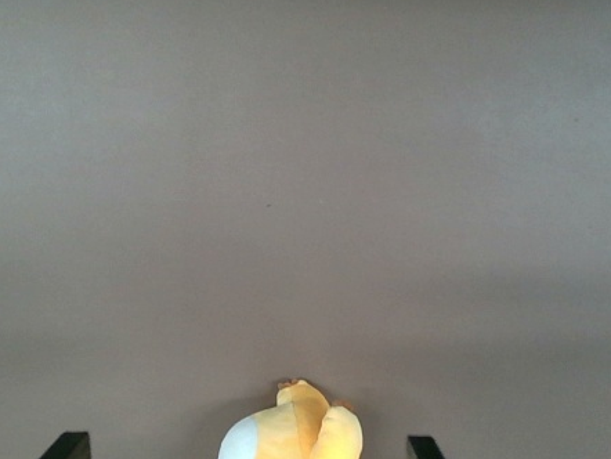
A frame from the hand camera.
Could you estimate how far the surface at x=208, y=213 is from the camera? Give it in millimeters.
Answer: 519 mm
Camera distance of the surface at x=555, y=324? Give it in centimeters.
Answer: 53.3 cm
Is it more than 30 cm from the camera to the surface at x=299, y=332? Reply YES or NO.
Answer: YES
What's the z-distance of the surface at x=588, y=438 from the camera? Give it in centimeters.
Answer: 54.7 cm
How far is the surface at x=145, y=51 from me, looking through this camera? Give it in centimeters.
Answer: 50.6 cm
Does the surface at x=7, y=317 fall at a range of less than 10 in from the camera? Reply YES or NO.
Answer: NO
